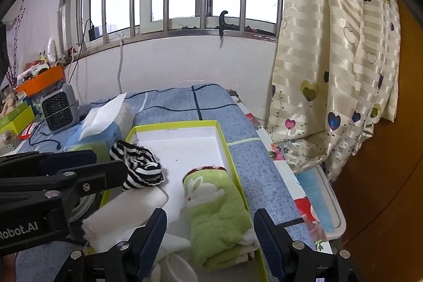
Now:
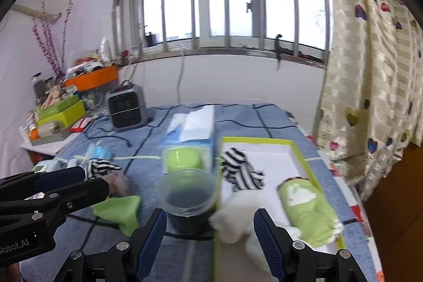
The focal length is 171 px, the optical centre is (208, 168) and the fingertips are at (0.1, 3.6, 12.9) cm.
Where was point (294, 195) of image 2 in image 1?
[194, 193]
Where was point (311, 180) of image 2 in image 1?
[229, 169]
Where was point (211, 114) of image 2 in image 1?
[120, 105]
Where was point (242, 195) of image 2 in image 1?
[121, 196]
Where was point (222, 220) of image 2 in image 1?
[87, 228]
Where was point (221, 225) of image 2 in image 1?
[89, 233]
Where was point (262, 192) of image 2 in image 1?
[154, 191]
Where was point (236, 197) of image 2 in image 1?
[117, 198]
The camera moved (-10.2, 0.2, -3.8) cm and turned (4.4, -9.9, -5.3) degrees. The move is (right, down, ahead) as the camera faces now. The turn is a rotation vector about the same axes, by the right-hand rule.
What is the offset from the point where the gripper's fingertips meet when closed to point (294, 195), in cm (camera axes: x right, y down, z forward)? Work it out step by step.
Match in image 1: (194, 193)
Lens distortion: too large to triangulate
Depth by eye ≈ 20.6 cm
Right of the camera ≈ 11.5 cm
Down from the camera ≈ 3.6 cm
From the fingertips = (right, down, depth) − fingertips = (11.5, 3.6, 20.6) − (0.1, 3.6, 12.9) = (11.4, 0.0, 7.7) cm
Between the fingers? no
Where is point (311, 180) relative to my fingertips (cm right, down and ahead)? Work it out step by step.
Match in image 1: (229, 169)
Lens distortion: too large to triangulate
Depth by eye ≈ 23.6 cm
Right of the camera ≈ 16.4 cm
Down from the camera ≈ 1.9 cm
From the fingertips = (right, down, depth) − fingertips = (16.4, 1.9, 23.6) − (0.1, 3.6, 12.9) = (16.3, -1.7, 10.7) cm
Between the fingers? no
